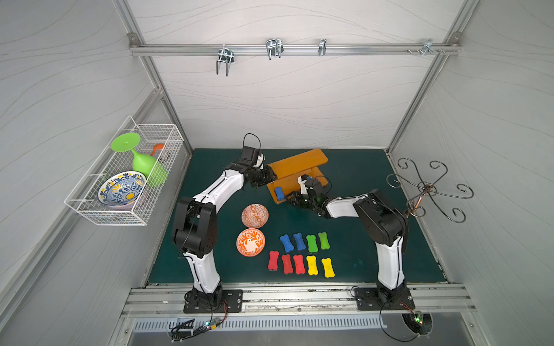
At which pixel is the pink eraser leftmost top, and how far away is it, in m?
(273, 264), 0.822 m
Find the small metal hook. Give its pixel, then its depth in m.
(321, 50), 0.792 m
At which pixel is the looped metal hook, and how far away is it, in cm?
(275, 47), 78.2 cm
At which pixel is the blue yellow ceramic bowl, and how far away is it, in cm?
(123, 189), 63.9 cm
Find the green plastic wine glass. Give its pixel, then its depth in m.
(148, 167), 0.642 m
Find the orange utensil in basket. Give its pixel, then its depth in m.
(156, 147), 0.792 m
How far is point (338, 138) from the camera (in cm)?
121.1
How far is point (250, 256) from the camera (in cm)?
82.7
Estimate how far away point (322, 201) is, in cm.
82.4
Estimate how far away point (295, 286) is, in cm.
81.3
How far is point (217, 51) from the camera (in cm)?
79.7
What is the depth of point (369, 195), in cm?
61.4
